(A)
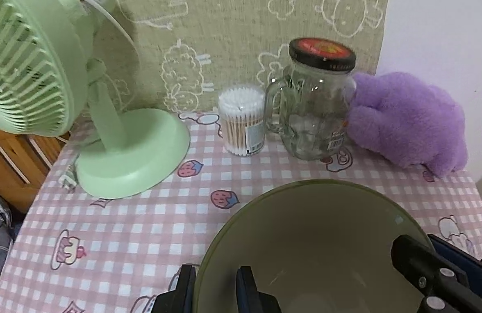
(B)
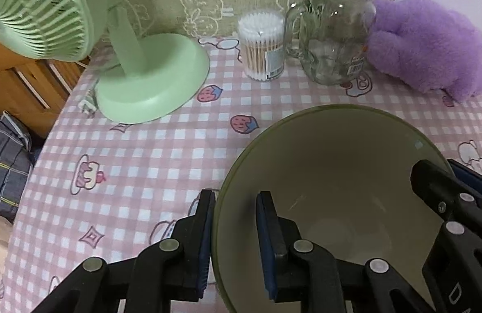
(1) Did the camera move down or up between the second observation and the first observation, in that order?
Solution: up
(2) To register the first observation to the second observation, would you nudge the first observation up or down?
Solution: up
